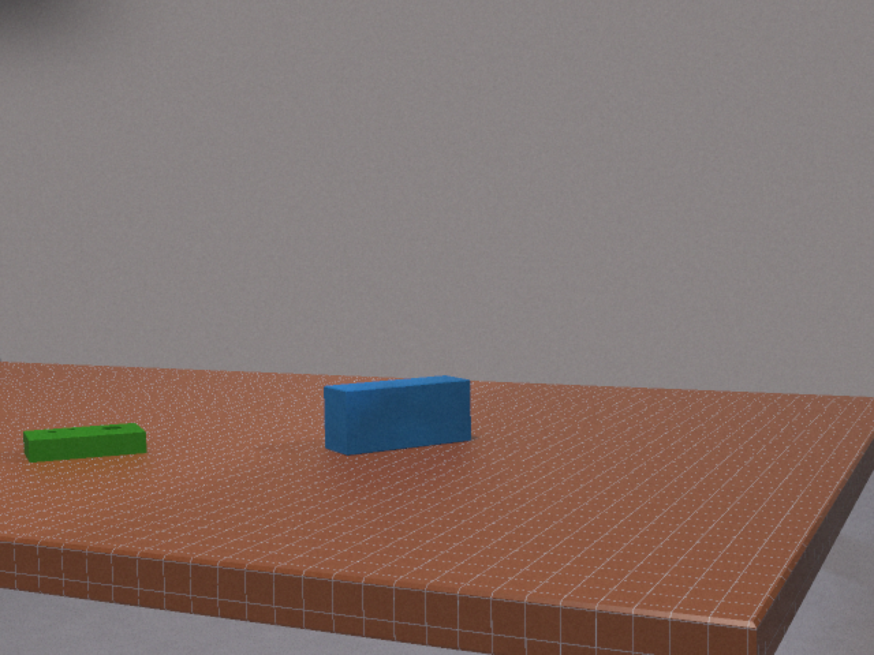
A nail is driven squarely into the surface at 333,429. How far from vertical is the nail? approx. 90 deg
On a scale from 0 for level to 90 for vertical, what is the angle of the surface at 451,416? approx. 90 deg
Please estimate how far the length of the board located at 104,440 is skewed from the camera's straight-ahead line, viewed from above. approx. 67 deg
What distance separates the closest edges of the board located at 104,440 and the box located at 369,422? approx. 136 mm
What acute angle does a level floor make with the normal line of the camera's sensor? approx. 5 deg
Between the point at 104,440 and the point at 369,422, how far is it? approx. 200 mm
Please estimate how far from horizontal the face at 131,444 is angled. approx. 90 deg
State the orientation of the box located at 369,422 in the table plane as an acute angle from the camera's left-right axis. approx. 31 deg
